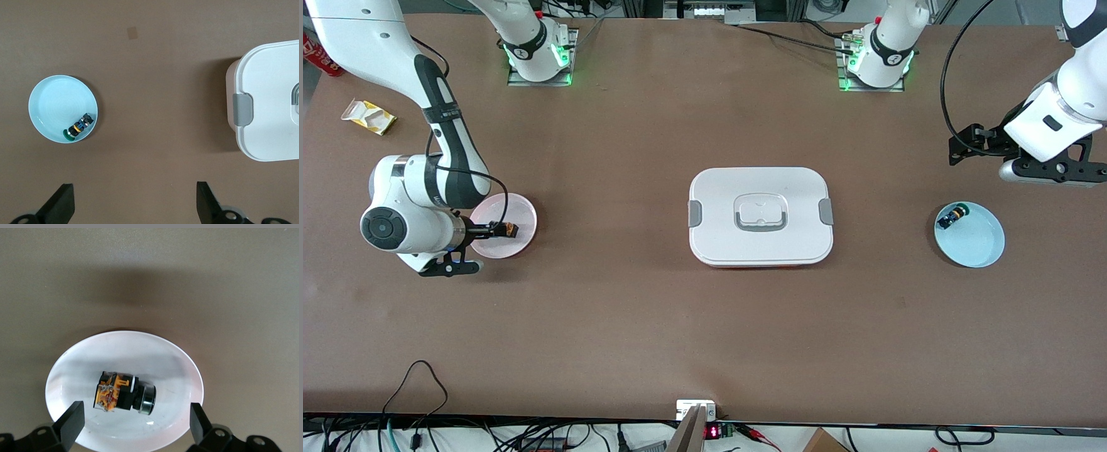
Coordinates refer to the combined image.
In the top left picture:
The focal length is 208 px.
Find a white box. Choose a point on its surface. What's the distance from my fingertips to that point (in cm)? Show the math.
Where the fingertips would meet: pixel (136, 186), depth: about 16.4 cm
White box: pixel (276, 106), depth: about 40.6 cm
Ahead = object depth - fingertip depth = 40.6 - 16.4 = 24.2 cm
Right of the fingertips: about 26.0 cm
Down from the fingertips: about -6.5 cm
Total distance = sqrt(ahead^2 + right^2 + down^2) = sqrt(24.2^2 + 26.0^2 + (-6.5)^2) = 36.1 cm
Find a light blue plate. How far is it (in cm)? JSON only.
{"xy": [51, 102], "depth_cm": 56.4}
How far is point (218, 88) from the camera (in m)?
0.554
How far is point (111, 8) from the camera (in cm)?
52.1
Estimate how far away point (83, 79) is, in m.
0.553
